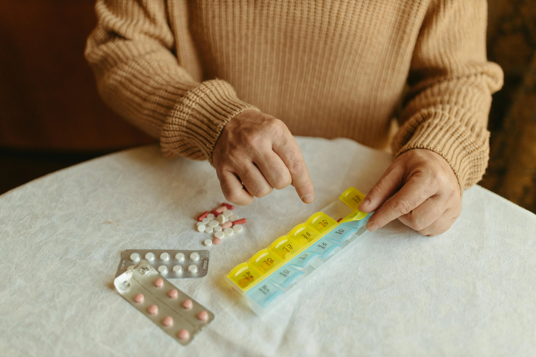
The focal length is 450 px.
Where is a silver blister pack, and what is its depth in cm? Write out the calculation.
Position in the image: (163, 302)
Edge pixels: (122, 273), (200, 330)
Span in the image = √((200 - 122)² + (330 - 273)²) = 97 px
Actual span ≈ 9.5 cm
Depth = focal length × actual span / span in the image = 450 × 9.5 / 97 = 44.1 cm
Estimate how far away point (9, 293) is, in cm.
44.9
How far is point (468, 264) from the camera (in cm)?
49.1
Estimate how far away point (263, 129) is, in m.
0.52
